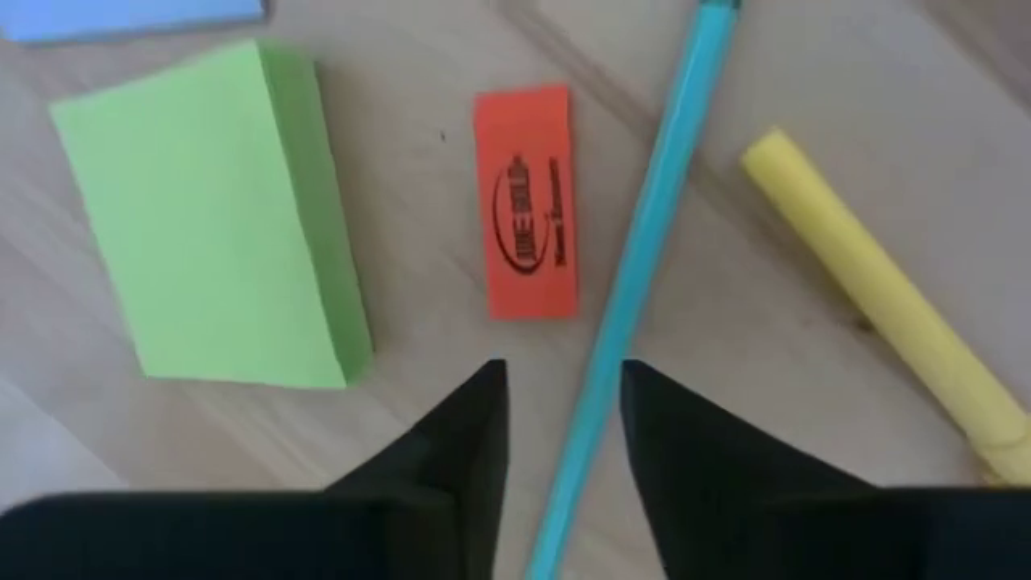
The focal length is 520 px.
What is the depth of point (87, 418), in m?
0.167
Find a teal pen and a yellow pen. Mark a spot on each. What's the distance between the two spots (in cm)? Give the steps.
Teal pen: at (635, 276), depth: about 11.3 cm
Yellow pen: at (886, 306), depth: about 10.0 cm
Gap across the image: about 4.7 cm
Depth gap = 11.3 - 10.0 = 1.3 cm
Straight-line distance = sqrt(gap across the image^2 + depth gap^2) = sqrt(4.7^2 + 1.3^2) = 4.9 cm
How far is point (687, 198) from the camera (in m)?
0.110
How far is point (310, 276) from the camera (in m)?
0.115
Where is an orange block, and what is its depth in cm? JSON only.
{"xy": [527, 203], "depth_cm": 11.3}
